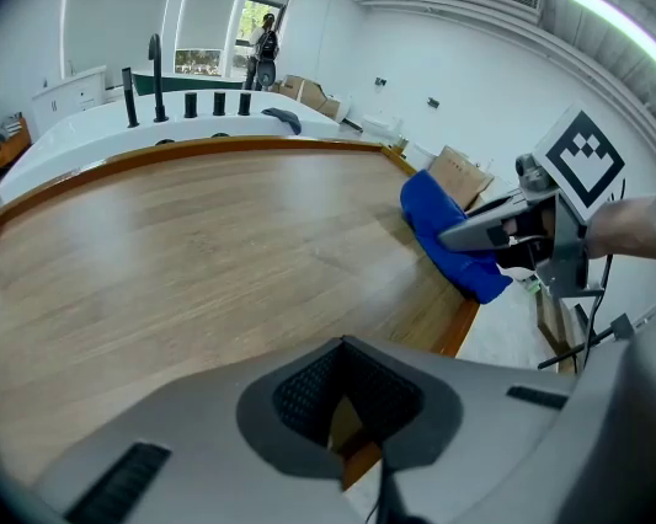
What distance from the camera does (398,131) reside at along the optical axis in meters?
2.395

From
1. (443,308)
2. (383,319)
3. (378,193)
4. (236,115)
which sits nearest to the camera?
(383,319)

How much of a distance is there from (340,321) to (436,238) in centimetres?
14.0

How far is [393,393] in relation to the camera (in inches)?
2.57

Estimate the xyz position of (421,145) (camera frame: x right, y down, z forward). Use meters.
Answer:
(1.094, -1.370, 1.783)

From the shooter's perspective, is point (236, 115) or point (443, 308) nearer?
point (443, 308)

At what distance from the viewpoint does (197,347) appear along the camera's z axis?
88mm

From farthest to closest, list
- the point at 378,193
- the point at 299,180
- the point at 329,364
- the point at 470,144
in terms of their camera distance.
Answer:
the point at 470,144 > the point at 378,193 > the point at 299,180 > the point at 329,364

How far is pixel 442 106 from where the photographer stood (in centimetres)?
182.1

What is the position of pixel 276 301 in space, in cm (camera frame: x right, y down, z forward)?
(-3.3, 2.6, 11.7)

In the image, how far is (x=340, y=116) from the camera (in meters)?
2.692

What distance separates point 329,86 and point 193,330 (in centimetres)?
430.4

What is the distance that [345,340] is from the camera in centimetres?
10.4

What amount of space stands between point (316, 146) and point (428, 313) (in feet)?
0.848

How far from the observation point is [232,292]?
0.365ft

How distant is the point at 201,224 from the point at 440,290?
0.220 metres

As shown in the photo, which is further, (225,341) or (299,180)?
(299,180)

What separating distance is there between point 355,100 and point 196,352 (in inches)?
161.41

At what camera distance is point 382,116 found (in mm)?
2361

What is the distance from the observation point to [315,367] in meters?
0.080

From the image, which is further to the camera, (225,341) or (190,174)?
(190,174)

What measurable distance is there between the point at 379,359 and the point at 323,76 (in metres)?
4.222

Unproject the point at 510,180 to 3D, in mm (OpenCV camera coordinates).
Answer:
(2331, -1018, 1612)
